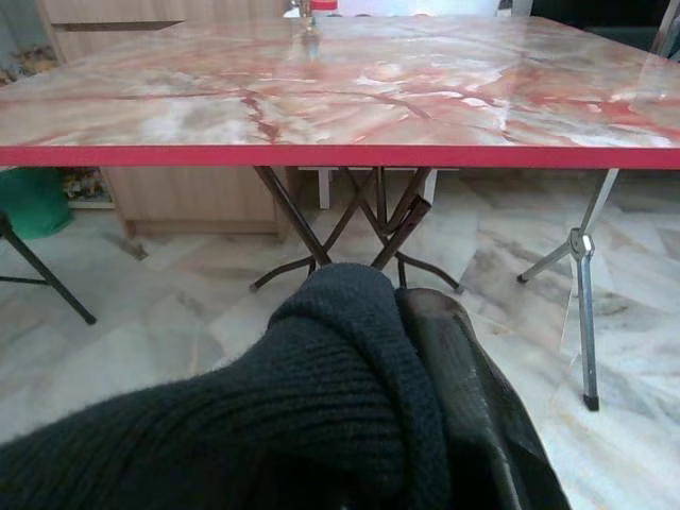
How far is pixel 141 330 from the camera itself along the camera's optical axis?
1.212m

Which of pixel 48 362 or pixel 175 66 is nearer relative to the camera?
pixel 175 66

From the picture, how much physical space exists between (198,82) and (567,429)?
986 mm

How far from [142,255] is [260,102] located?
4.067ft

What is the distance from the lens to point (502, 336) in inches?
46.17

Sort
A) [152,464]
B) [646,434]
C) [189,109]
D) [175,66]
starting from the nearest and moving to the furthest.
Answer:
[152,464] → [189,109] → [175,66] → [646,434]

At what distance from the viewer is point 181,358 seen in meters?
1.131

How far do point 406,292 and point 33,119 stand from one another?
0.495 m

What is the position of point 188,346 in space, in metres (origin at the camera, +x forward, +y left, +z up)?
(1.161, 0.414, -0.248)

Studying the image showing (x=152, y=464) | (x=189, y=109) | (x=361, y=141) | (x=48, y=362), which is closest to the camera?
(x=152, y=464)

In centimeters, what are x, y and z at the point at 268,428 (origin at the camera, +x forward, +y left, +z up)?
(6.7, 1.2, -2.7)

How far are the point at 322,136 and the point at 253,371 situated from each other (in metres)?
0.318

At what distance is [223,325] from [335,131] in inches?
37.69

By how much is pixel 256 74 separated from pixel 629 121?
1.361 ft

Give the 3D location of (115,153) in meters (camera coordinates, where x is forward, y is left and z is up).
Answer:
(0.367, 0.194, 0.086)

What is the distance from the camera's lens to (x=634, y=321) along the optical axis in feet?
3.966

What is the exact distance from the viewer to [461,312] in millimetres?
83

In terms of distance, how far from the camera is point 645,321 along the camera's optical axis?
1208 millimetres

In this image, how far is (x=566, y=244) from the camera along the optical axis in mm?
1040

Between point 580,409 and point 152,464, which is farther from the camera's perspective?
point 580,409

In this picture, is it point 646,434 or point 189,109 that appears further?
point 646,434

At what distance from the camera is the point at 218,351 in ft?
3.764

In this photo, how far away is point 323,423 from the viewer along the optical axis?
0.068 m
